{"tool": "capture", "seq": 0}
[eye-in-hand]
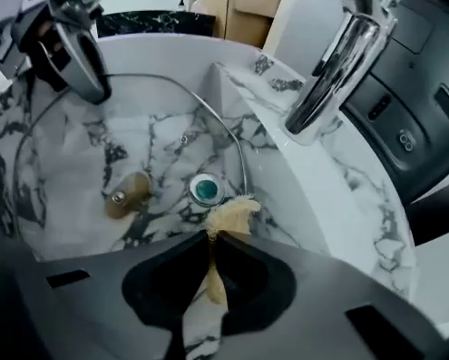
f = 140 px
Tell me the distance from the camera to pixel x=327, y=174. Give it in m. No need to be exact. The distance between the lens and pixel x=327, y=174 is 0.13m.
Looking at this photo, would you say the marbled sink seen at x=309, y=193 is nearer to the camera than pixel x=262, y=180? Yes.
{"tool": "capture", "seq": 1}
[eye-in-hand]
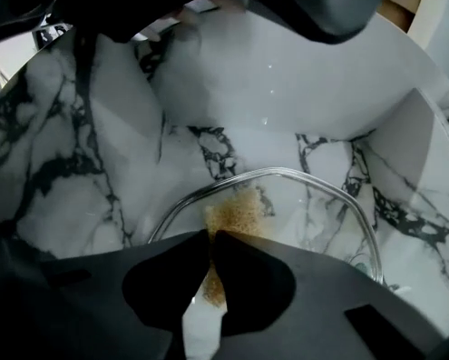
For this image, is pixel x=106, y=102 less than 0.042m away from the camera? No.
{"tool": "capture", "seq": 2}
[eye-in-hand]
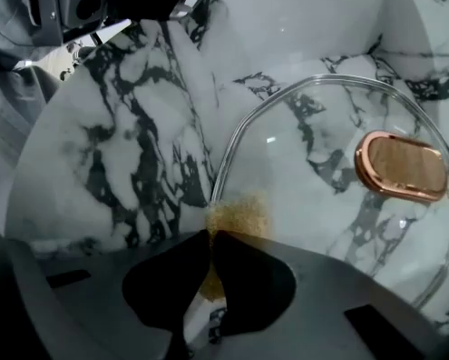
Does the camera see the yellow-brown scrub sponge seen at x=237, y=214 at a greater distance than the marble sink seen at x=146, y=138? Yes.
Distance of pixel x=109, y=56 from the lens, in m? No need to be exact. Pixel x=109, y=56 is at a depth of 0.05m.
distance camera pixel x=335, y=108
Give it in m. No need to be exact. The z-distance from the camera to pixel x=335, y=108 is 0.13m.
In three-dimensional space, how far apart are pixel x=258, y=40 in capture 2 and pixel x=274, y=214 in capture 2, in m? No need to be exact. A string stretched from pixel x=258, y=40 in capture 2 to pixel x=274, y=214 in capture 2 would measure 0.24m.
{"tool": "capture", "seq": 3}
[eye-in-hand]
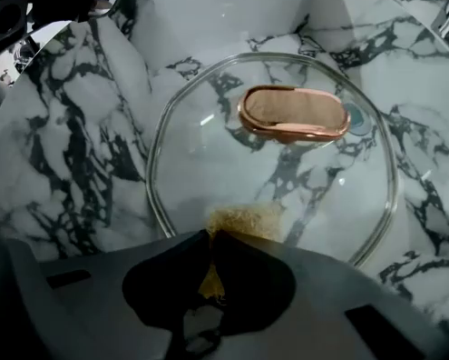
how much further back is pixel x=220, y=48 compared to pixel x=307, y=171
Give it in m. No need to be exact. Pixel x=220, y=48 is farther from the camera than pixel x=307, y=171 by 0.05m.
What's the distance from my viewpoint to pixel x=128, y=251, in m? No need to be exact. Pixel x=128, y=251 appears at a camera distance of 0.06m.
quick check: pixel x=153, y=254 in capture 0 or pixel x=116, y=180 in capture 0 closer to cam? Of the two, pixel x=153, y=254 in capture 0 and pixel x=116, y=180 in capture 0, the one nearest the camera is pixel x=153, y=254 in capture 0.
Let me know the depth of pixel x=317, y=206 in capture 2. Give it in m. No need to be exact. The depth of pixel x=317, y=206 in capture 2 is 0.12m.
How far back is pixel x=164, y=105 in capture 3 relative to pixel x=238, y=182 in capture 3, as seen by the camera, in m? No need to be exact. The range offset of pixel x=164, y=105 in capture 3 beyond pixel x=238, y=182 in capture 3 is 0.03m.
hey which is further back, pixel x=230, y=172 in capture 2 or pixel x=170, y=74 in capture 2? As for pixel x=230, y=172 in capture 2 and pixel x=170, y=74 in capture 2, the farther away is pixel x=230, y=172 in capture 2.
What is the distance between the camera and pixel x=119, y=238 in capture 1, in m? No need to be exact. The distance between the lens and pixel x=119, y=238 in capture 1 is 0.11m.
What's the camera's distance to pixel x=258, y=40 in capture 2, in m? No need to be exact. From where the picture was taken, pixel x=258, y=40 in capture 2 is about 0.14m away.
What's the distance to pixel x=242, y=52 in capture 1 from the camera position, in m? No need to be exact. Pixel x=242, y=52 in capture 1 has a depth from the camera of 0.09m.
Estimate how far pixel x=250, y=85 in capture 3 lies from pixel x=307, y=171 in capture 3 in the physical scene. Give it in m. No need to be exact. The straight-line distance between pixel x=307, y=171 in capture 3 and pixel x=250, y=85 in capture 3 is 0.13m.
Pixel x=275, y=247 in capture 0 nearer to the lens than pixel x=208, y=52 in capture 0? Yes.
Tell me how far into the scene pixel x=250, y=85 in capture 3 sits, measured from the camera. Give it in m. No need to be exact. From the look of it, pixel x=250, y=85 in capture 3 is 0.16m from the camera.
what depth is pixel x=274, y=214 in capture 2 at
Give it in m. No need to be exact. The estimated depth of pixel x=274, y=214 in capture 2 from the camera is 0.14m.
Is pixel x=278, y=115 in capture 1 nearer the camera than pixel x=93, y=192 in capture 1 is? No.
